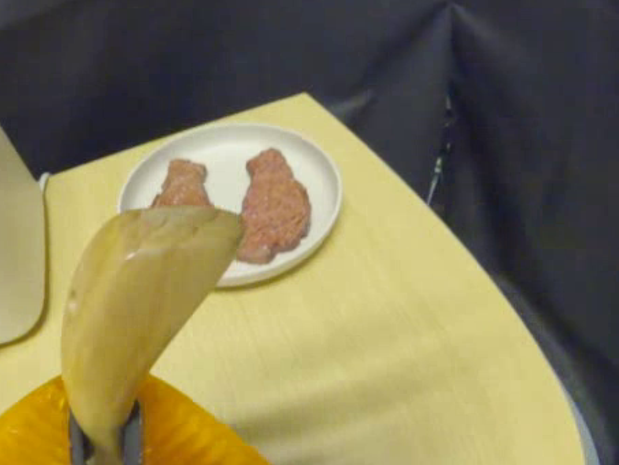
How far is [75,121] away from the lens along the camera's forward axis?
0.523 m

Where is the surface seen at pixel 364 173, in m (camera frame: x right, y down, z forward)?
(0.057, -0.063, 0.432)

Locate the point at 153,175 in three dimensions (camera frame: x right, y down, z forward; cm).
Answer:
(-15.4, -6.5, 41.4)

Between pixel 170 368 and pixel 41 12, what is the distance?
1.598 ft

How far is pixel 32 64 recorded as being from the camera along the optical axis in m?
0.438

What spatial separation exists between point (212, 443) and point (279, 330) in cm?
21.8

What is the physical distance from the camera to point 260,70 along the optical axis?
628 mm

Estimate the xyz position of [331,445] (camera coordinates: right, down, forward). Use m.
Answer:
(0.031, 0.152, 0.260)

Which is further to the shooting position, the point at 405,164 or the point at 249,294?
the point at 405,164

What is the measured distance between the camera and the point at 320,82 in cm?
69.8

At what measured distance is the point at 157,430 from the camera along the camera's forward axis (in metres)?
0.104

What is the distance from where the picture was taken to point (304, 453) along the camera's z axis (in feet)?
0.837

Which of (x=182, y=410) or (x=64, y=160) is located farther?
(x=64, y=160)

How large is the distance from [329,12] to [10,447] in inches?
28.08

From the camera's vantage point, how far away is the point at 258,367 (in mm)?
297

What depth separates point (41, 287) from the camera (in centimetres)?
30.9

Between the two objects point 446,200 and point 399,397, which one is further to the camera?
point 446,200

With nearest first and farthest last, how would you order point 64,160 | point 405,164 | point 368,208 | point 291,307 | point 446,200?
point 291,307 → point 368,208 → point 64,160 → point 405,164 → point 446,200

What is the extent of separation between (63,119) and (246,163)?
0.297 metres

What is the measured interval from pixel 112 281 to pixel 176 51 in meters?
0.560

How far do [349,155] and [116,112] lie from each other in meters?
0.337

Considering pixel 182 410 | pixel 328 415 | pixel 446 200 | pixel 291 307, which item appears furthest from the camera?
pixel 446 200

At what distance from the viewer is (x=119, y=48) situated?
0.491m
